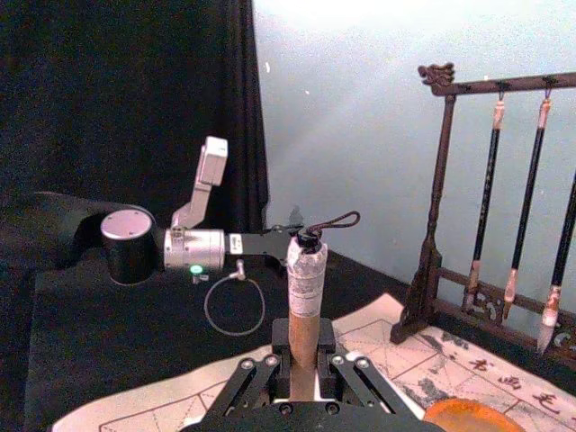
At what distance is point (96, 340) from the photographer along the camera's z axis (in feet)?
1.598

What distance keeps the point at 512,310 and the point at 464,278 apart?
157 millimetres

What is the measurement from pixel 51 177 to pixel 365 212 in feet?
2.465

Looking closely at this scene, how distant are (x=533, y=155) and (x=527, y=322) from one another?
0.278 metres

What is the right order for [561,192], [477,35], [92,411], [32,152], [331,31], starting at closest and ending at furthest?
[92,411] < [561,192] < [477,35] < [331,31] < [32,152]

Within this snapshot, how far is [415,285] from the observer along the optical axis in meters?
0.488

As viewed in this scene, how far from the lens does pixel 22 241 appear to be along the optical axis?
40.8 centimetres

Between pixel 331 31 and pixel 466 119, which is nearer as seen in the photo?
pixel 466 119

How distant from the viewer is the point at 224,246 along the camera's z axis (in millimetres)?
473

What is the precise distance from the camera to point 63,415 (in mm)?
357

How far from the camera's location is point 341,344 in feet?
1.629

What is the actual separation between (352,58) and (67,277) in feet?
2.369

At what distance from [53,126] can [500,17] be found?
0.924 metres

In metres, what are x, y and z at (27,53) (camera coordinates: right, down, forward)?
(-0.581, -0.366, 0.790)

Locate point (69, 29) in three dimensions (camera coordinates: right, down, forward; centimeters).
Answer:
(-50.5, -43.7, 81.9)

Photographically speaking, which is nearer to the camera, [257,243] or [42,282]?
[257,243]

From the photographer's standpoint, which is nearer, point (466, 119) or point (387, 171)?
point (466, 119)

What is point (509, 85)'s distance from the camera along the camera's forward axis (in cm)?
37.5

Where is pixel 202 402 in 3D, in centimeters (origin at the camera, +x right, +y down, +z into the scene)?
(-9.1, 20.2, 38.2)

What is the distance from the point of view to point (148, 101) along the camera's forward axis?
3.061 ft

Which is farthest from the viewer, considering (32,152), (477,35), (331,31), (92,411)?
(32,152)

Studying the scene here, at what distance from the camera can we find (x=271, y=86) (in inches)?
39.30

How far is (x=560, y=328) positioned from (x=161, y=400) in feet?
1.425
